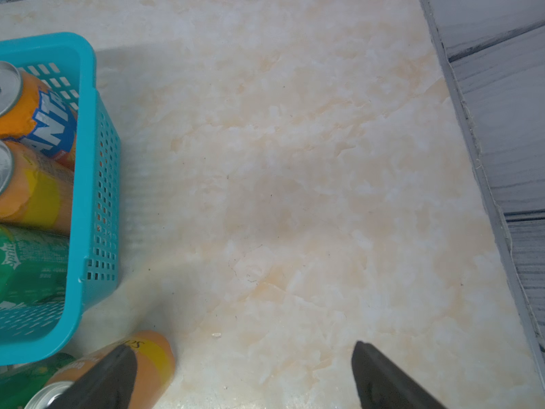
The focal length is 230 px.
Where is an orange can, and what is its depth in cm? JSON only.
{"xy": [0, 181], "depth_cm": 17.3}
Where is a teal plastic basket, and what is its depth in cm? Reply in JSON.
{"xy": [18, 335], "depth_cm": 17.2}
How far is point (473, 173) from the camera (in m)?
0.26
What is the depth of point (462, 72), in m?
0.29
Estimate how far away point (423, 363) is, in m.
0.23
